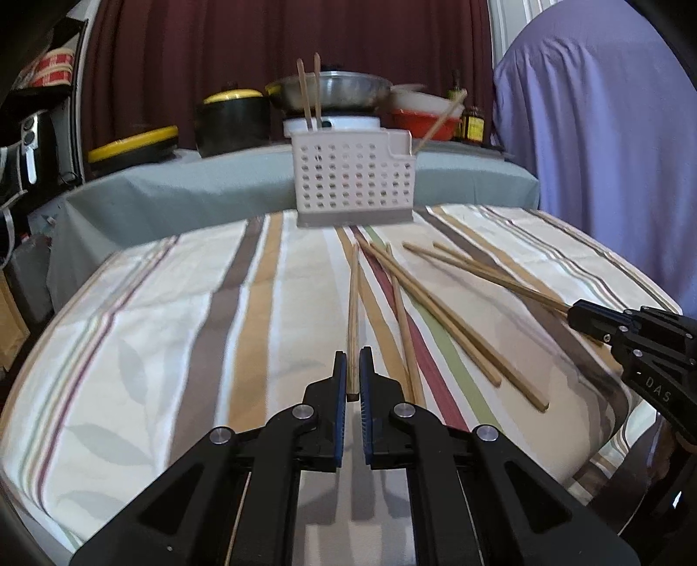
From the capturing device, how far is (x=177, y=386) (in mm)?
149

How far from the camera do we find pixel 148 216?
45.4 cm

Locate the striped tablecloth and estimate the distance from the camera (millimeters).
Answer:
(184,314), 214 millimeters

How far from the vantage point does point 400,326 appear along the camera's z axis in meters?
0.200

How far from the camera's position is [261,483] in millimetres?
49

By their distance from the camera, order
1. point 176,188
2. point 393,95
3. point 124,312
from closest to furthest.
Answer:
point 124,312, point 176,188, point 393,95

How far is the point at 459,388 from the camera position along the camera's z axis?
15.3 centimetres

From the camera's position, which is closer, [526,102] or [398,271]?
[398,271]

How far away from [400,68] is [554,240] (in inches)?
36.68

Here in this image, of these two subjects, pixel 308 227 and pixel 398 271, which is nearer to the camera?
pixel 398 271

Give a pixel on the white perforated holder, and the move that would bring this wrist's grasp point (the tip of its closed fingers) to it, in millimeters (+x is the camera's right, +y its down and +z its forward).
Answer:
[353,184], offset (3, -192, 236)

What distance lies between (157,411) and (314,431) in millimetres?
136

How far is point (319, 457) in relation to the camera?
0.064 m

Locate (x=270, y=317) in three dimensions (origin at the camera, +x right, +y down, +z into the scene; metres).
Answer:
(-0.067, 0.020, 0.214)

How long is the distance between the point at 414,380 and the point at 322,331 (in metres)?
0.079

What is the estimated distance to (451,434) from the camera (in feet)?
0.233

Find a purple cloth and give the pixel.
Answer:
(609, 153)

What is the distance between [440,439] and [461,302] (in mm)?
186

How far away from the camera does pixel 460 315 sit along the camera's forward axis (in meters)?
0.215

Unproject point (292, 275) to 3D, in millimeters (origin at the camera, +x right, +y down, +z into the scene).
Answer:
(-61, -18, 272)
